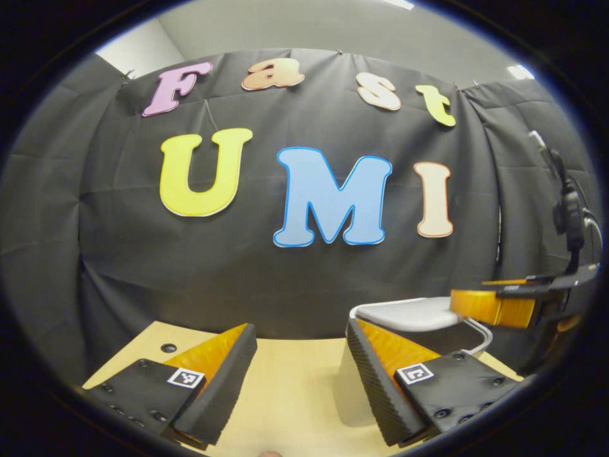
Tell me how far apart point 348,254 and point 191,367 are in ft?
1.58

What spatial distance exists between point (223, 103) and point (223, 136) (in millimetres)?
127

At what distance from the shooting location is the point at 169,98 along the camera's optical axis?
41.0 cm

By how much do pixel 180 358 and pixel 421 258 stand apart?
576mm

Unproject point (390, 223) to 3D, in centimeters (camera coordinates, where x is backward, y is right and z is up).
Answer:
(-50.8, 22.8, 1.7)

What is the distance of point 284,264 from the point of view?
504 mm

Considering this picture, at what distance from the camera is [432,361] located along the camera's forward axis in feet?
0.20

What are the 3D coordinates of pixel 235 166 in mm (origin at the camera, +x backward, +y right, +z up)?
(-458, -168, 172)

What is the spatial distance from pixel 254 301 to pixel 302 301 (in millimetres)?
133

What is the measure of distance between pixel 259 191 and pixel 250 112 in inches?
9.93

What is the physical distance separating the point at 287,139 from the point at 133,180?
47.1cm

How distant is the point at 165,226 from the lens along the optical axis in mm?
459

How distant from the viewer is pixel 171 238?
18.26 inches

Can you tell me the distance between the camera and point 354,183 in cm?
48.7

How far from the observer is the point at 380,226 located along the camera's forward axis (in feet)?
1.67

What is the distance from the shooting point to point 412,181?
487 millimetres

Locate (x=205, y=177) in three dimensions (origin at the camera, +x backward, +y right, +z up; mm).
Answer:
(-459, -250, 148)

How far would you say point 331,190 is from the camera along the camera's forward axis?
0.48 m
